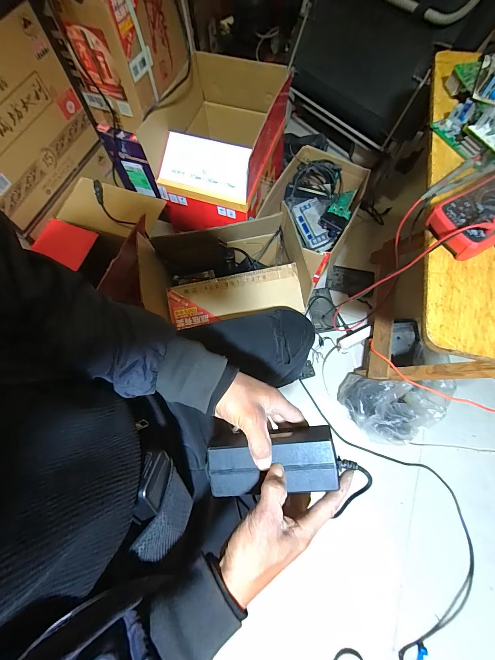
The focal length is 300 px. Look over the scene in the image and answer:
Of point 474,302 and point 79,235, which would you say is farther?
point 79,235

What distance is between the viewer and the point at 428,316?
1.300ft

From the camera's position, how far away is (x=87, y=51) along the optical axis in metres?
0.691

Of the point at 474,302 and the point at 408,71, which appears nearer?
the point at 474,302

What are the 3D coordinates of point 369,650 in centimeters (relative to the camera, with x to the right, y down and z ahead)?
(27.6, 72.4, 67.4)

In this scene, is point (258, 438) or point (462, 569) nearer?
point (258, 438)

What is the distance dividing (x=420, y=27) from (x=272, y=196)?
522mm

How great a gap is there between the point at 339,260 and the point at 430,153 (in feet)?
1.823

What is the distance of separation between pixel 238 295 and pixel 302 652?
847mm

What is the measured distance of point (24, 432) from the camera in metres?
0.221

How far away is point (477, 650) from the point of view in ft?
2.210

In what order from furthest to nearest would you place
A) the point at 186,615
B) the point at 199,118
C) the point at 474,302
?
the point at 199,118 > the point at 474,302 > the point at 186,615

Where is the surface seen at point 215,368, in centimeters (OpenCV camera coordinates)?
(-3.7, 4.4, 33.9)

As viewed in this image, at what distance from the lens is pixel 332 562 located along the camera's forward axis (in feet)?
2.513

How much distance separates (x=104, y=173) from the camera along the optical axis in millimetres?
931

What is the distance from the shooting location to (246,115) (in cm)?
97.5

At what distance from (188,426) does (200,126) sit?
3.415ft

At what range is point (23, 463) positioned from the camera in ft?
0.695

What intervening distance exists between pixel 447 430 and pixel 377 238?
0.679 meters

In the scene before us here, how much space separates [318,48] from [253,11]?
445 mm

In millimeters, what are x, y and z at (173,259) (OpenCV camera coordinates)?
(-193, -182, 773)

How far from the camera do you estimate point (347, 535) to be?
0.784m

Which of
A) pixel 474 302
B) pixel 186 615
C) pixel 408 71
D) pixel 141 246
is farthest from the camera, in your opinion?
pixel 408 71
